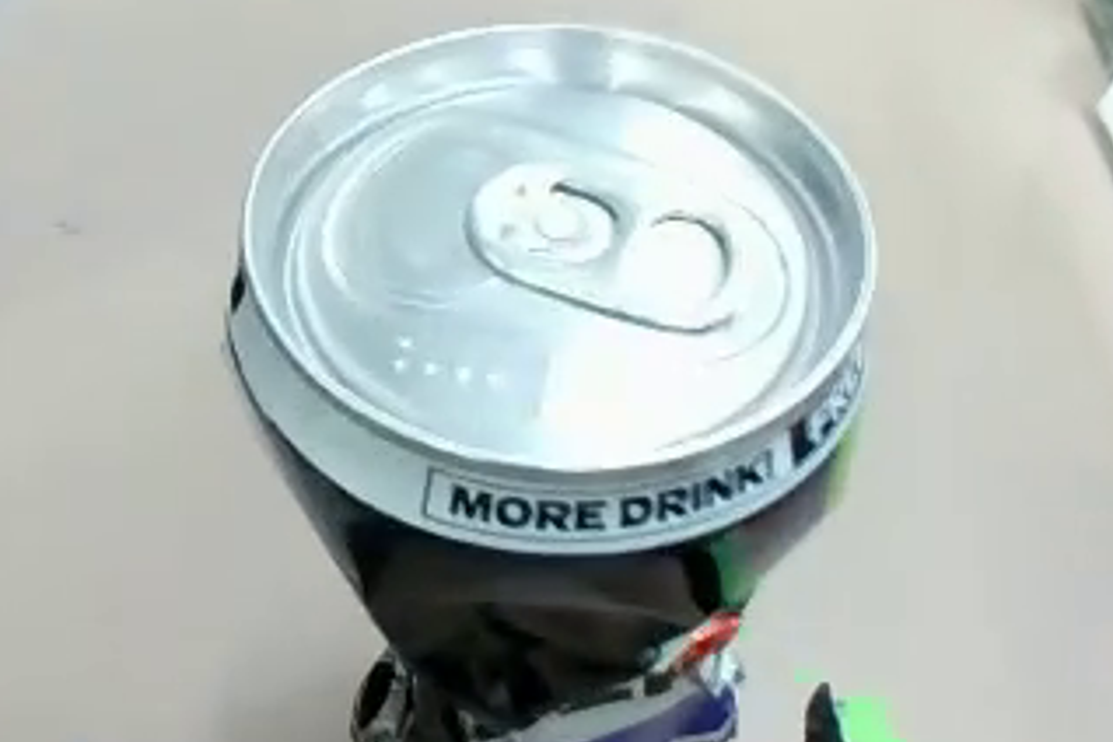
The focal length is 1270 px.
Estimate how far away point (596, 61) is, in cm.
11.7
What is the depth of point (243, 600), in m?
0.229
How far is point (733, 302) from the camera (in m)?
0.100
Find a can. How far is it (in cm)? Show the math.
Position in the image: (554, 281)
Edge pixels: (320, 534), (863, 384)
Size in the image = √((863 - 320)² + (534 - 384)²) = 563 px
Actual size ≈ 4.6 cm
Distance = focal length × actual size / size in the image = 1270 × 4.6 / 563 = 10.4 cm
